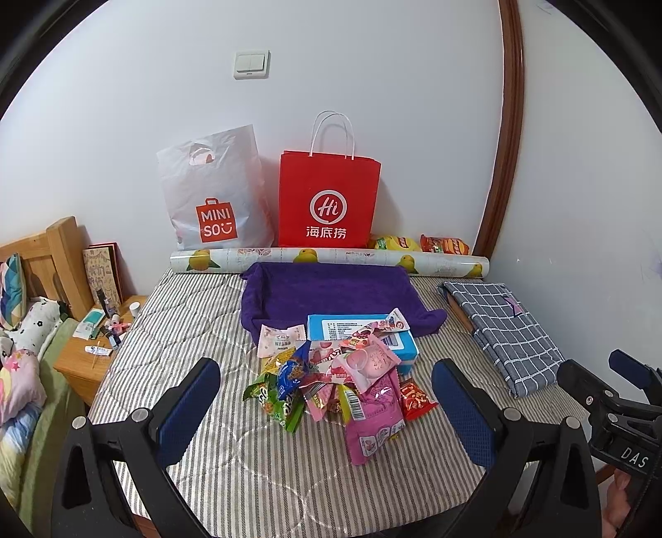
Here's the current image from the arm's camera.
- how much behind the spot at pixel [288, 451] is the spot at pixel [305, 336]
Answer in cm. No need to be exact. Format: JSON
- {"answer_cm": 14}
- Please give distance of the spot at pixel [288, 451] from the spot at pixel [305, 336]. Answer in cm. No need to be exact. Format: JSON
- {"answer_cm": 19}
- quick q: the spot at pixel [397, 280] farther from cam than the spot at pixel [212, 467]? Format: JSON
- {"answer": true}
